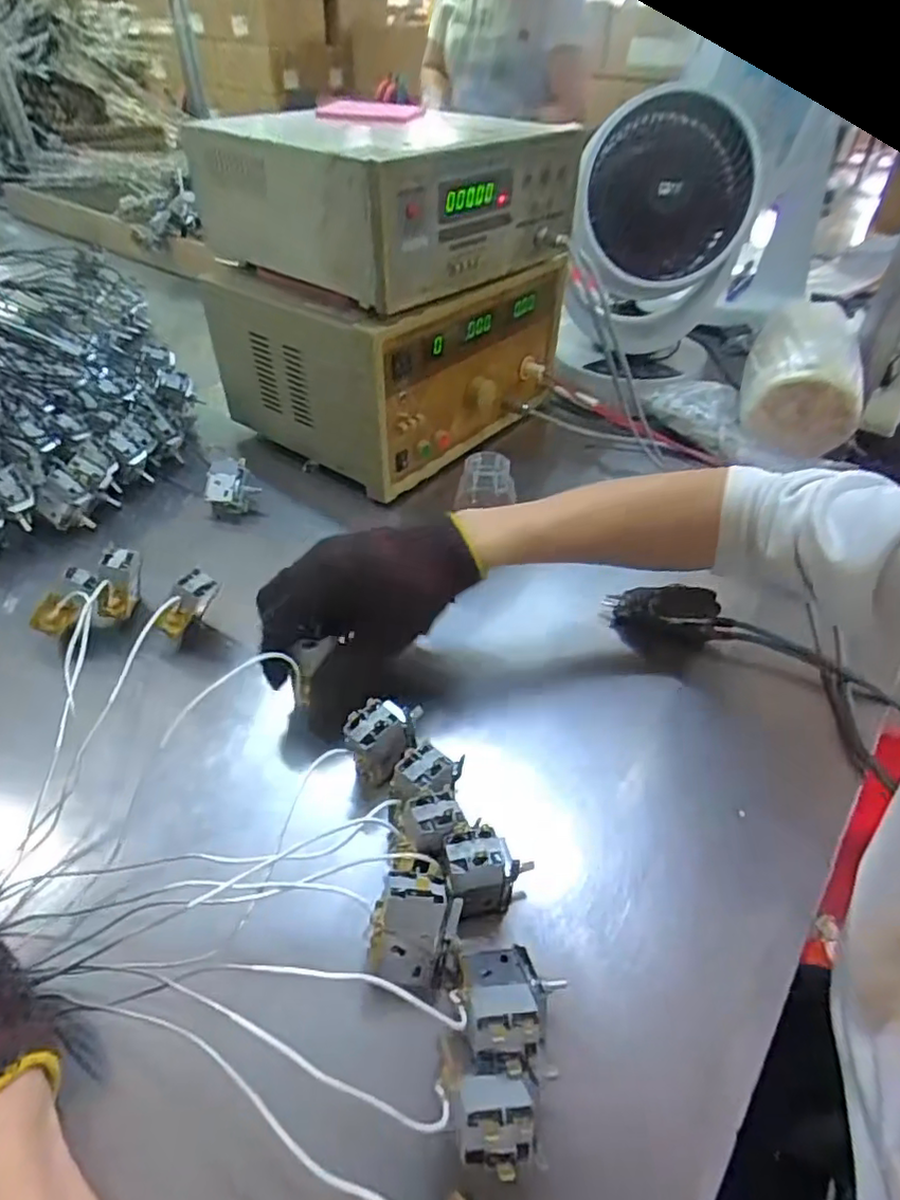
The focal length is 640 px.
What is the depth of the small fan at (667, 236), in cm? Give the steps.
Endpoints: (687, 85), (637, 358)
Real span ≈ 32.6 cm
Span in the image = sqrt((687 - 637)^2 + (358 - 85)^2) = 278 px
Distance from the camera = focal length * real span / span in the image = 640 * 32.6 / 278 = 75.1 cm
